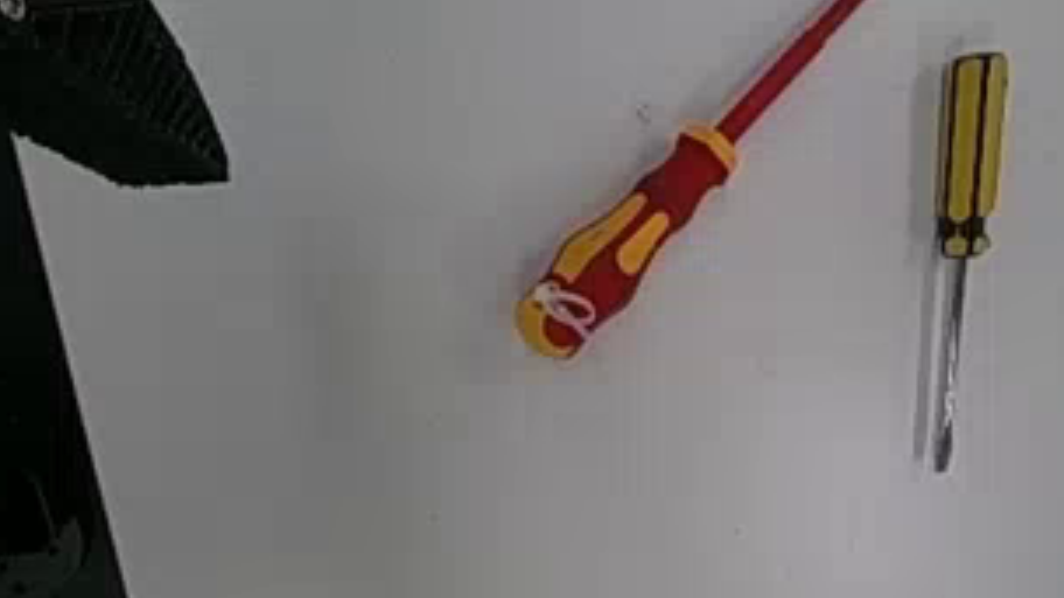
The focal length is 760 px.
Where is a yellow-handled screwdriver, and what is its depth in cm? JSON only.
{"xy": [978, 78], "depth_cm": 28.8}
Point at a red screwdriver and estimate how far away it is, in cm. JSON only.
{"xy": [586, 288], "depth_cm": 26.3}
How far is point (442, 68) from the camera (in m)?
0.26
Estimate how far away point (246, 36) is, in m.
0.24
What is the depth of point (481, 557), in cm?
31.9
